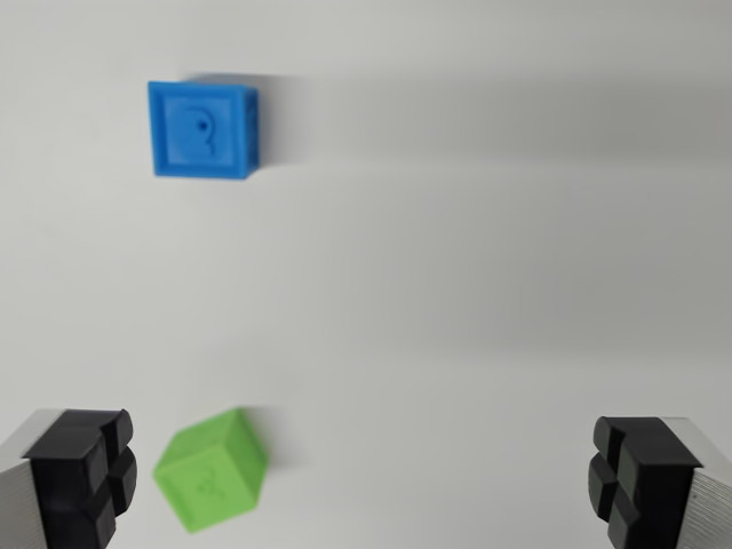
From the image, the width of the small green plastic cube is estimated at 3.1 inches.
The plain white tabletop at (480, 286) and the small green plastic cube at (213, 469) sit about 8.9 inches from each other.
The range from the camera to the plain white tabletop is 16.6 inches.
